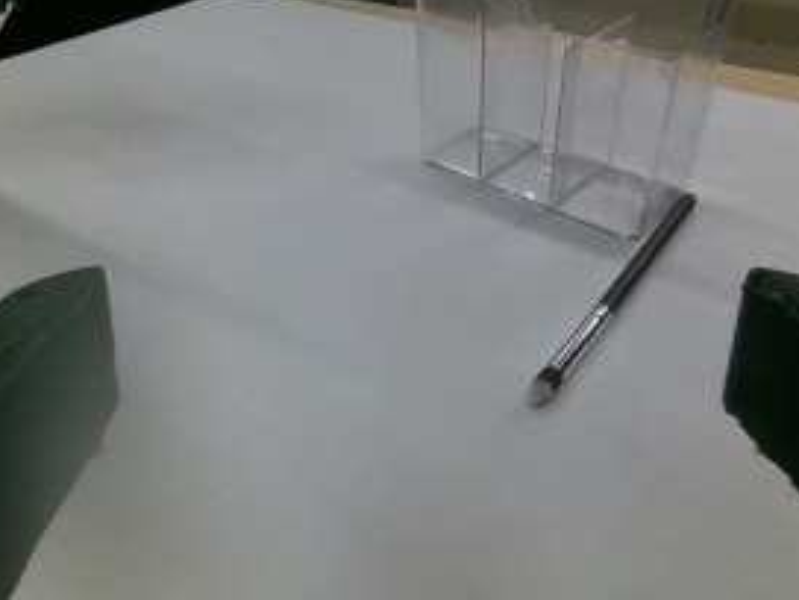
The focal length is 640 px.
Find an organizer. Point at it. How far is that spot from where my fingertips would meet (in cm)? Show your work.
Where the fingertips would meet: at (410, 282), depth: about 11.2 cm
Organizer: at (571, 45), depth: about 25.6 cm
Ahead = object depth - fingertip depth = 25.6 - 11.2 = 14.4 cm
Right of the fingertips: about 7.6 cm
Down from the fingertips: about -8.7 cm
Straight-line distance = sqrt(ahead^2 + right^2 + down^2) = sqrt(14.4^2 + 7.6^2 + (-8.7)^2) = 18.5 cm
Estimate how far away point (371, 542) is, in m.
0.178
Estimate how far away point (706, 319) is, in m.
0.238
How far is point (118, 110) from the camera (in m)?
0.450
